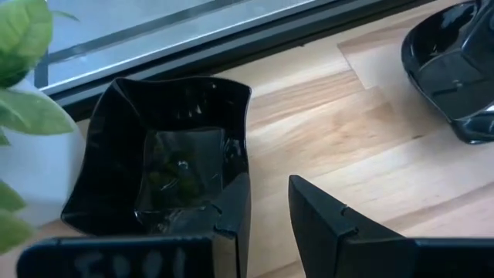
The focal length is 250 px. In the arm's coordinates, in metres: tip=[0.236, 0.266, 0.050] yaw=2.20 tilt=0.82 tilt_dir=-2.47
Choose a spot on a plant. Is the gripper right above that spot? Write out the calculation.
Plant: pixel (26, 34)
Where the gripper would land: (269, 206)
Gap right in the image ≈ -0.077 m
Gap up in the image ≈ 0.031 m
Image right, in the arm's axes = (cos(yaw), sin(yaw)) = (cos(2.20), sin(2.20)) = (-0.589, 0.808)
Image up, in the arm's axes = (-sin(yaw), cos(yaw)) = (-0.808, -0.589)
Move = gap right × image right + gap up × image up = -0.077 × (-0.589, 0.808) + 0.031 × (-0.808, -0.589) = (0.020, -0.080) m
Goal = tip + move = (0.236, 0.266) + (0.020, -0.080) = (0.256, 0.186) m
Distance to move = √(0.020² + (-0.080)²) = 0.082 m
Lined up (within 0.02 m)? 0.082 ≥ 0.02, so no
